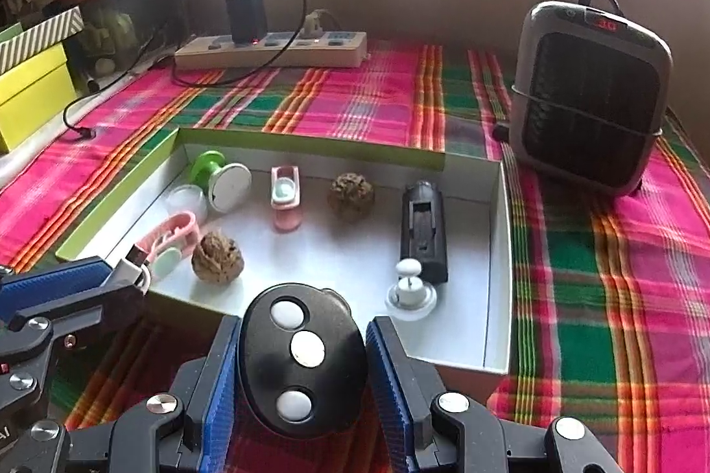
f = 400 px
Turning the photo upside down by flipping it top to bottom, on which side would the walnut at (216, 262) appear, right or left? left
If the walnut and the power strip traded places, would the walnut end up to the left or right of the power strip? right
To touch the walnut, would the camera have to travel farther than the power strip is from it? no
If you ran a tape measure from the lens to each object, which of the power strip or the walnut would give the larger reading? the power strip
